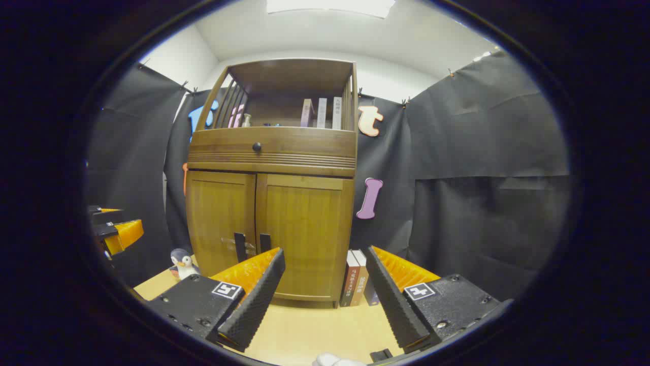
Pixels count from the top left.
how much further back is the spot at (456, 166) compared to the spot at (241, 261)
Answer in cm. No need to be exact. Say it as you would aloud.
Twenty-four centimetres.
how much further back is the spot at (293, 103) compared to the cabinet seen at (271, 223)
Answer in cm. No need to be exact. Say it as you would aloud.
Thirty-seven centimetres.
how much further back is the spot at (404, 139) compared to the spot at (199, 173)
Answer in cm. No need to be exact. Say it as you would aloud.
Sixty-seven centimetres.
how much further back is the spot at (340, 292) compared to the spot at (255, 300)
Answer in cm. No need to be exact. Say it as you would aloud.
Forty-one centimetres.
Give an estimate of the distance between the spot at (241, 261) and the cabinet seen at (271, 223). Answer in cm. No need to be exact. Say it as you would aloud.
Eighteen centimetres.
How far do you reckon the spot at (199, 173) is from the spot at (404, 139)? Answer in cm. No need to be exact. Say it as you would aloud.
One hundred twenty-five centimetres.
Quick check: how far is the spot at (456, 166) from the spot at (255, 300)? Answer in cm. No need to be exact. Say it as you would aloud.
Ninety-five centimetres.
I'd like to know the distance between the spot at (340, 292) and the spot at (293, 103). Answer in cm. No need to be exact. Say it as you would aloud.
One hundred seven centimetres.
